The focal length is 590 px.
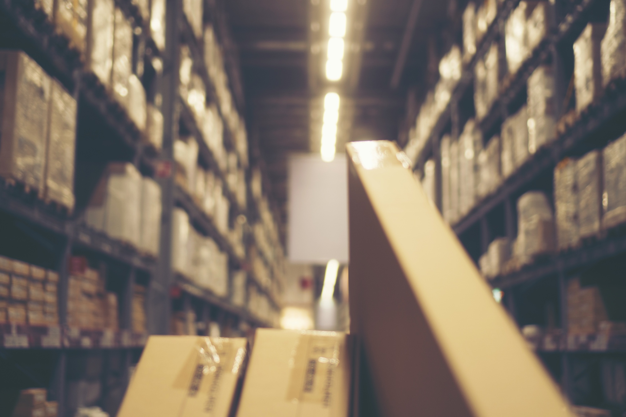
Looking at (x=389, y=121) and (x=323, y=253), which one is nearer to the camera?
(x=323, y=253)

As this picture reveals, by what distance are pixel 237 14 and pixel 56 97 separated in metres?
6.24

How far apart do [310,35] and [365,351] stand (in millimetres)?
7128

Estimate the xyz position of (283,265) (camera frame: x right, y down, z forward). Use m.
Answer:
(-1.02, 1.95, 20.08)

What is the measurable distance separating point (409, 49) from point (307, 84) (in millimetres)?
2117

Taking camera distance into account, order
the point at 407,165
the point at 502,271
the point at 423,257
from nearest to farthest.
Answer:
the point at 423,257 < the point at 407,165 < the point at 502,271

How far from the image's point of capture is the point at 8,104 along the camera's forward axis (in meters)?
2.40

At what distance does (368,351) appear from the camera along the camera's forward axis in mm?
1494

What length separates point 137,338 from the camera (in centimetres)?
415

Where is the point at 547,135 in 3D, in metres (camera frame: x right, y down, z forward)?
(1.64, -0.51, 4.10)

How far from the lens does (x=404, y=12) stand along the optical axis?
8.42 m

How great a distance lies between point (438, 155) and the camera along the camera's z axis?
7648 millimetres

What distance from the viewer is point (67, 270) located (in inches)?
120

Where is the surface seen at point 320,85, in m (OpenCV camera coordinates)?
(0.14, -2.13, 10.18)

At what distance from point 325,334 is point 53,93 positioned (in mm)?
1944

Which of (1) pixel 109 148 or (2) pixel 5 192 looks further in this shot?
(1) pixel 109 148

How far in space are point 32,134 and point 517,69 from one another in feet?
11.8

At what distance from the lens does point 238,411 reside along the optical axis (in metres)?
1.41

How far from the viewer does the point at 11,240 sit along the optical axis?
3248mm

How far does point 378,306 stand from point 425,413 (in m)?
0.37

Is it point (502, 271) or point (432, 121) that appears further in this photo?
point (432, 121)

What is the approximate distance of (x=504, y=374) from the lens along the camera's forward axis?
0.92 metres

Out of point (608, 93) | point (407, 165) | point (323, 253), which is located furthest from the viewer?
point (323, 253)
